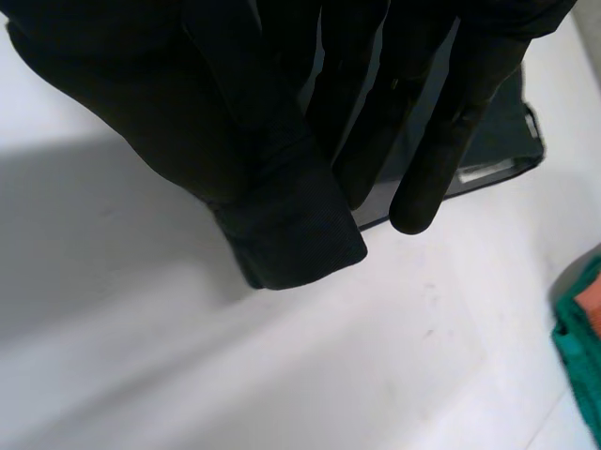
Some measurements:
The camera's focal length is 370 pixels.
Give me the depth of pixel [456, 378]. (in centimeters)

27.7 centimeters from the camera.

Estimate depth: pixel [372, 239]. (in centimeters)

Somewhere near 25.9 centimeters.

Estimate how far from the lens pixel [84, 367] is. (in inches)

Close to 6.1 inches.

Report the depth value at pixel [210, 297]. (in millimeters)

Depth: 190 millimeters.

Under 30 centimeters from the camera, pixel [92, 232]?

yes

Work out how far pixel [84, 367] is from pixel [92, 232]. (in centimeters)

Close to 5.9 centimeters.

